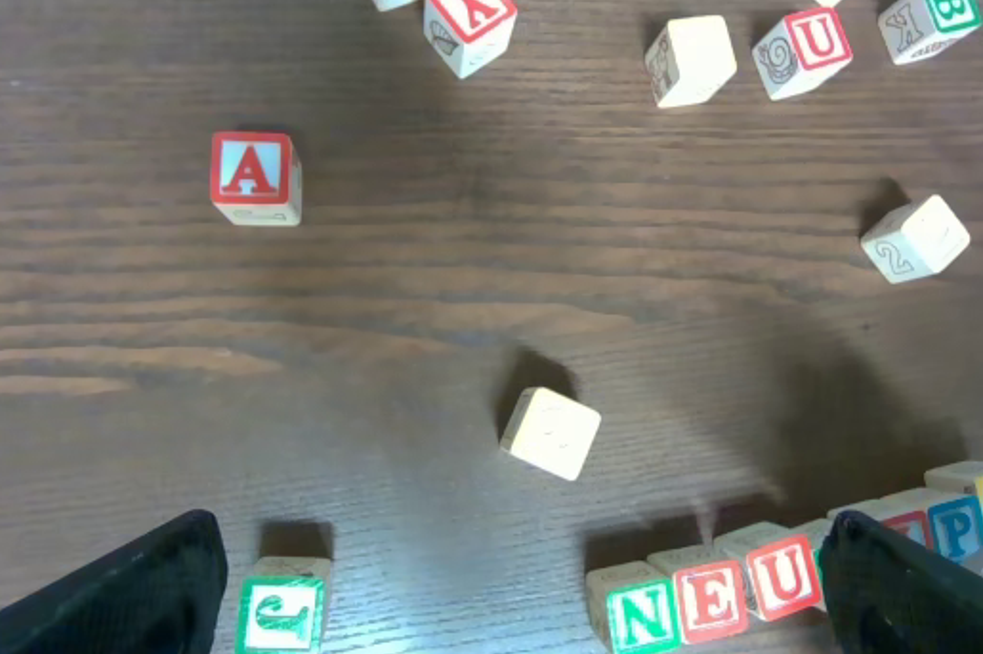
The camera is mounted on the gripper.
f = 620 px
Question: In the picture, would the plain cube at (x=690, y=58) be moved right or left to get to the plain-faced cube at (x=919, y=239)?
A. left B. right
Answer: B

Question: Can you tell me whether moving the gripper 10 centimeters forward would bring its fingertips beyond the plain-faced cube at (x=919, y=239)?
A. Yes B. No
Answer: B

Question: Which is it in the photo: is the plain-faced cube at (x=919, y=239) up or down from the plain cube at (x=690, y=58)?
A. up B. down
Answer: B

